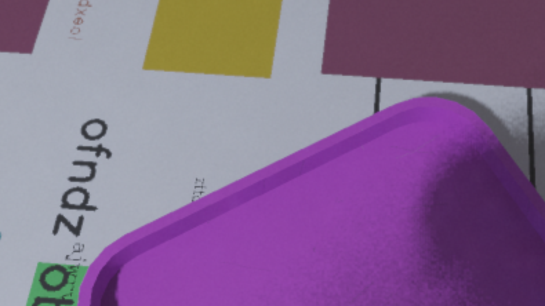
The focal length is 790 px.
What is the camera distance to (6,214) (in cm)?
25.8

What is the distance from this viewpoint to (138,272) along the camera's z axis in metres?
0.242

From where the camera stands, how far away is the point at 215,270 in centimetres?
24.0

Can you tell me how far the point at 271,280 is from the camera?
237 mm

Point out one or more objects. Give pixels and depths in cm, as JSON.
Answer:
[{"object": "tray", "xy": [378, 270], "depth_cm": 23.6}]

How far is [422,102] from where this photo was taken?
0.823 ft

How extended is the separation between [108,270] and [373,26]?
126 mm

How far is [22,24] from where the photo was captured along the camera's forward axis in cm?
29.4

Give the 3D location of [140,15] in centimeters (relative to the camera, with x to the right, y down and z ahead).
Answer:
(-4.8, -5.0, 29.2)

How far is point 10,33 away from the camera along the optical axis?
0.292 m

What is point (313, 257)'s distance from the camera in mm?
240

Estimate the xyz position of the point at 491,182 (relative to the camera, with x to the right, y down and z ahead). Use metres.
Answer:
(0.070, 0.009, 0.246)
